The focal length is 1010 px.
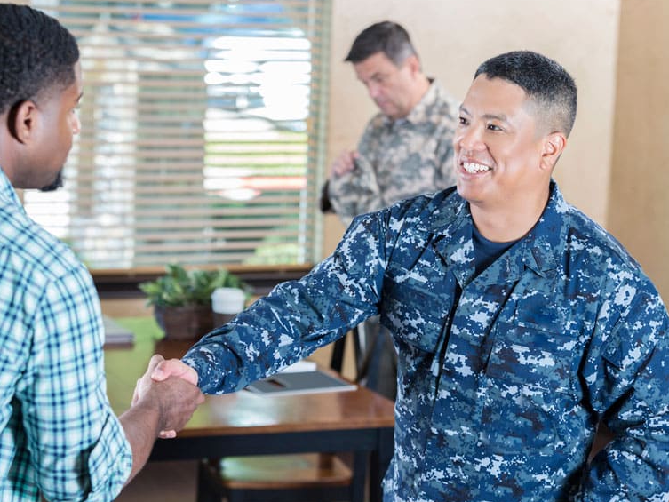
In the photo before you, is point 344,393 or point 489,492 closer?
point 489,492

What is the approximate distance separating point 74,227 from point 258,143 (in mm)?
933

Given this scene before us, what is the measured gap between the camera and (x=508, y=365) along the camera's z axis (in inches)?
68.9

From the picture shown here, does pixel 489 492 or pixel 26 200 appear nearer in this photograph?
pixel 489 492

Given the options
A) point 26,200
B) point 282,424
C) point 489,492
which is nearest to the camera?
point 489,492

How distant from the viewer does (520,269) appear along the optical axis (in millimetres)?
1777

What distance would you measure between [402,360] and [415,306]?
12 cm

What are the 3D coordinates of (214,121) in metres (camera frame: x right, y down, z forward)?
(-0.56, -0.60, 4.73)

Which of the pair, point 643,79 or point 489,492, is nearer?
point 489,492

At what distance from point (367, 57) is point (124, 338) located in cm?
131

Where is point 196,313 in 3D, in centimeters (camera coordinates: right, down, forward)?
(-45, 20, 329)

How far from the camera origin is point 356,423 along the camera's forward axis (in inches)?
98.4

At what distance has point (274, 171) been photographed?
4849mm

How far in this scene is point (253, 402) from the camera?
263 centimetres

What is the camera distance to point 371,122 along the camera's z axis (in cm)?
401

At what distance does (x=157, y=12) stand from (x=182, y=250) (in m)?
1.08

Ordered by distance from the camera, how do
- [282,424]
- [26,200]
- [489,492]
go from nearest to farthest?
[489,492], [282,424], [26,200]

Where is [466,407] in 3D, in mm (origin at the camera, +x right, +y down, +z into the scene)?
(231, 273, 1769)

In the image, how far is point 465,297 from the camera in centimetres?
180

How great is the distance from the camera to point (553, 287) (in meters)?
1.75

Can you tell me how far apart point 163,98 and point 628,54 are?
246 centimetres

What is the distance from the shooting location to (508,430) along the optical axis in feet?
5.74

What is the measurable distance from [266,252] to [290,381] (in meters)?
2.06
